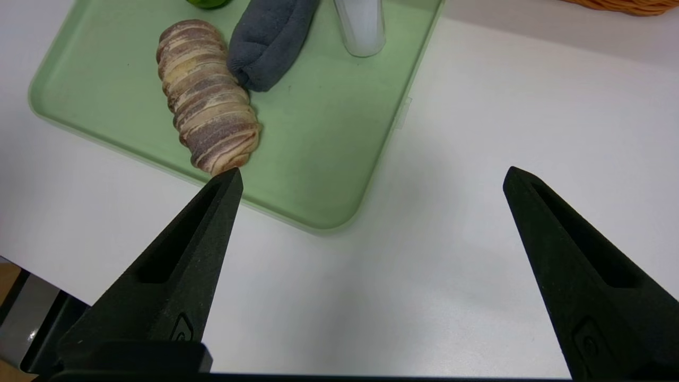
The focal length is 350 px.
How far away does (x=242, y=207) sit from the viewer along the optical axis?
311 mm

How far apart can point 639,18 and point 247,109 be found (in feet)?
1.12

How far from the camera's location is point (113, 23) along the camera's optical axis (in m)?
0.38

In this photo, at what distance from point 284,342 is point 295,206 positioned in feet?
0.37

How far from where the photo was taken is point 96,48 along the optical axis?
37.2 cm

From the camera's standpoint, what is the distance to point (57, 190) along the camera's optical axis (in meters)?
0.35

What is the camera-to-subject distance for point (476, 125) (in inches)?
11.48

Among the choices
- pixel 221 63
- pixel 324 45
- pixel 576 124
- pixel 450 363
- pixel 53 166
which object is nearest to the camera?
pixel 450 363

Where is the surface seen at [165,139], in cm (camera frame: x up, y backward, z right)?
(5.3, -33.5, -17.3)

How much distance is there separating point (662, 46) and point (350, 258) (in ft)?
1.02

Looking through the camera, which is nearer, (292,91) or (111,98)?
(292,91)

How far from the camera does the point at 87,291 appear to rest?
0.32 meters

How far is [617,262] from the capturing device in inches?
3.09

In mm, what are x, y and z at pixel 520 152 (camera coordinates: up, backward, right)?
(34, -281, 146)

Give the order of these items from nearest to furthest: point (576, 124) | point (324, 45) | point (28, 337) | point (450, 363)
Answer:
1. point (450, 363)
2. point (576, 124)
3. point (324, 45)
4. point (28, 337)

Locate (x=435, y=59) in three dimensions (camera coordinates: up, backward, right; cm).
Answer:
(12.1, -31.0, 8.4)

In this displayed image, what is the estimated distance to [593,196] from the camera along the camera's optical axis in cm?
26.5

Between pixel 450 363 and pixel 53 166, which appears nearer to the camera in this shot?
pixel 450 363

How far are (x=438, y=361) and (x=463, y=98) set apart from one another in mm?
216

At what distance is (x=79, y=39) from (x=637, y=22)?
54.9cm

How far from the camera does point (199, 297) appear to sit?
0.08 meters

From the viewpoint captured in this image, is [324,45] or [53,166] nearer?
[324,45]

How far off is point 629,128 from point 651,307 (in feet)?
0.90
